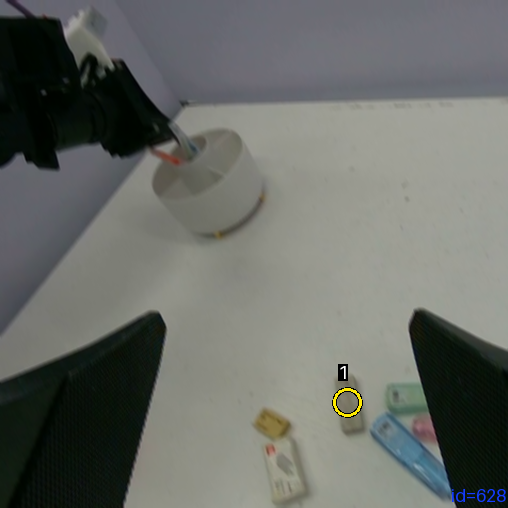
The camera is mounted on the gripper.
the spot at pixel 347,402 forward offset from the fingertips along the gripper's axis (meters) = 0.075
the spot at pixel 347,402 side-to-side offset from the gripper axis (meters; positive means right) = +0.057
